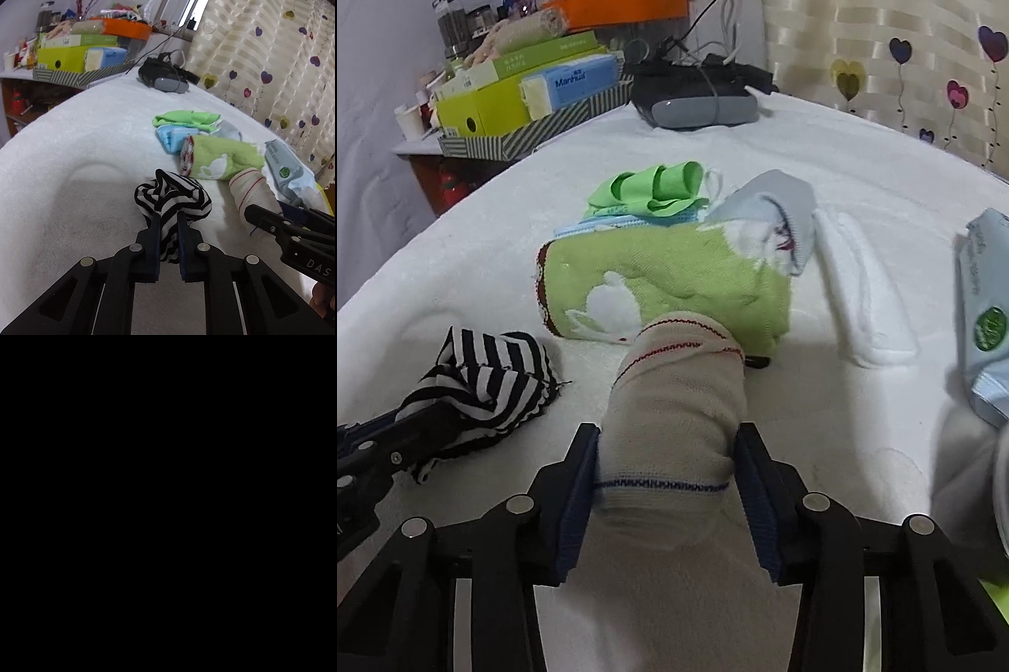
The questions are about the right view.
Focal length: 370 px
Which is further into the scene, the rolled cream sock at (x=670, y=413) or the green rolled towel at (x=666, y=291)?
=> green rolled towel
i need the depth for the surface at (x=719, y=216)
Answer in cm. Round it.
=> 19
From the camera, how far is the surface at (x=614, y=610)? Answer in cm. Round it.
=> 11
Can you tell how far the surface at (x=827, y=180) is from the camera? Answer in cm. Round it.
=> 27
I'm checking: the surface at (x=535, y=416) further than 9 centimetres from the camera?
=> yes
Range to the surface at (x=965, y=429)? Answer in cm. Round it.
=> 13
